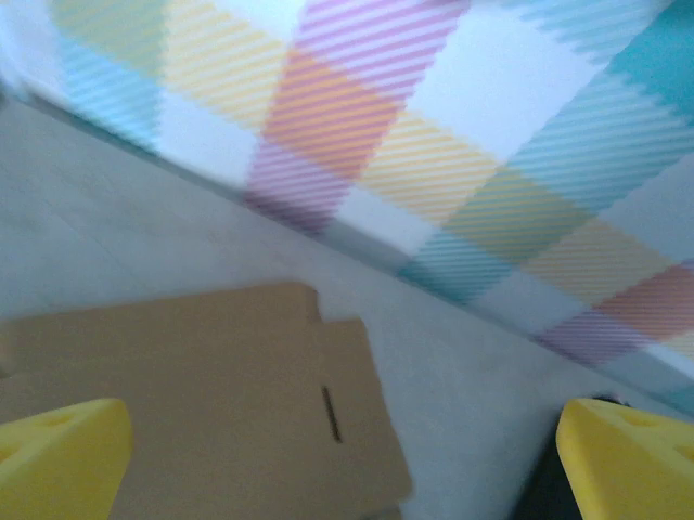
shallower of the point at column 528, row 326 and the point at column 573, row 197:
The point at column 573, row 197.
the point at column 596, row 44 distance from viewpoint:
0.239 meters.
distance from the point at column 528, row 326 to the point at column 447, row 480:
0.198 meters.
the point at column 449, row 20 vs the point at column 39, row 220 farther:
The point at column 39, row 220.
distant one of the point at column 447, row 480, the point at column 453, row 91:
The point at column 447, row 480.
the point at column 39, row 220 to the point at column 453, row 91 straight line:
0.313 meters.
